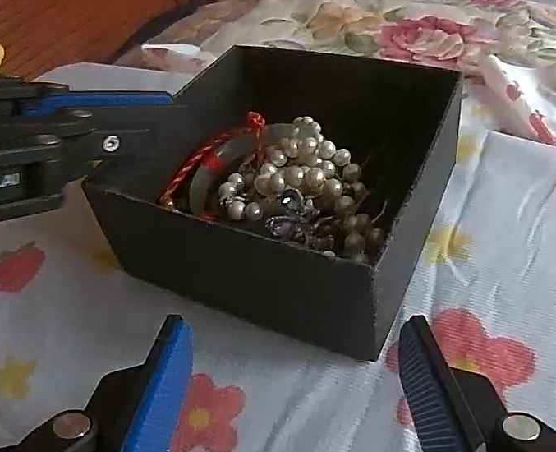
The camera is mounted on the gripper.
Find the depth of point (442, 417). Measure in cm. Estimated at 9 cm.
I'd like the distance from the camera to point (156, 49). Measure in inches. Close to 33 in.
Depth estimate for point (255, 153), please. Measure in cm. 24 cm, roughly.
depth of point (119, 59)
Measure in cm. The camera is 99 cm from point (119, 59).
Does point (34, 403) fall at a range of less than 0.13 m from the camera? No.
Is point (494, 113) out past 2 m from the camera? No.
